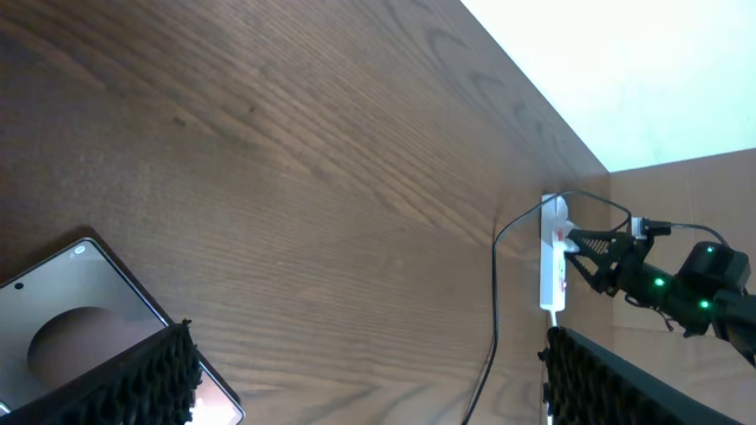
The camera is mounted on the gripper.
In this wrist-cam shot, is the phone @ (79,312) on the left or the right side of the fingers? From what I can see, left.
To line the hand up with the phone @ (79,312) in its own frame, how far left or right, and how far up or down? It's 176mm to the left and 78mm down in the gripper's frame.
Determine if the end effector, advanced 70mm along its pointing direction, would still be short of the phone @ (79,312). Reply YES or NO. YES.
